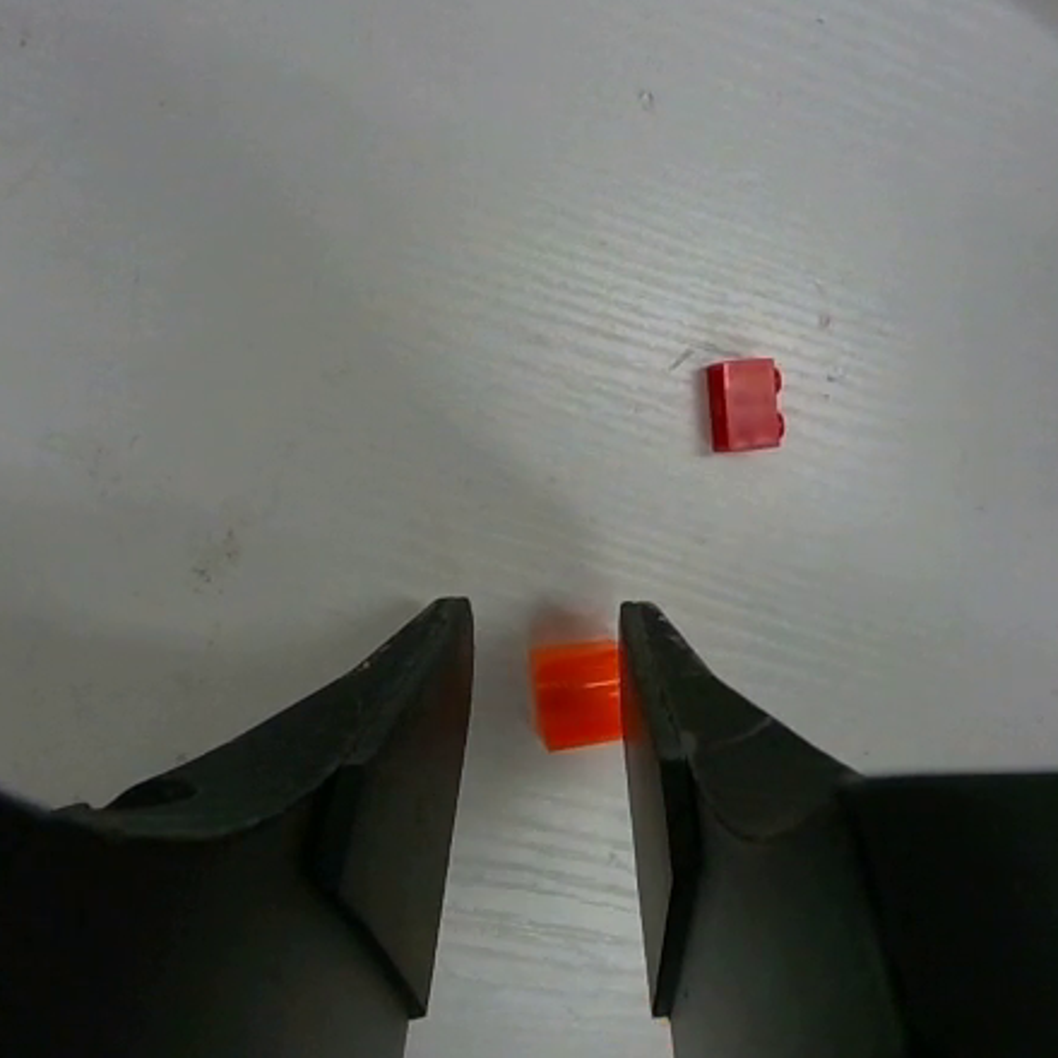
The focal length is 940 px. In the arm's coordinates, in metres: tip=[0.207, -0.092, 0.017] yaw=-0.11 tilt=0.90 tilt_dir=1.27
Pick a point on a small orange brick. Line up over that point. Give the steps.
Small orange brick: at (578, 693)
Going straight down, the gripper lands at: (541, 610)
Offset right in the picture ≈ 0.006 m
Offset up in the picture ≈ -0.014 m
Picture right, in the arm's axes = (cos(yaw), sin(yaw)) = (cos(-0.11), sin(-0.11)) = (0.994, -0.110)
Picture up, in the arm's axes = (-sin(yaw), cos(yaw)) = (0.110, 0.994)
Move = offset right · picture right + offset up · picture up = 0.006 · (0.994, -0.110) + (-0.014) · (0.110, 0.994) = (0.004, -0.015) m
Goal = tip + move = (0.207, -0.092) + (0.004, -0.015) = (0.211, -0.107) m
Distance to move = √(0.004² + (-0.015)²) = 0.016 m
Lined up before the move (within 0.02 m)? 0.016 < 0.02, so yes
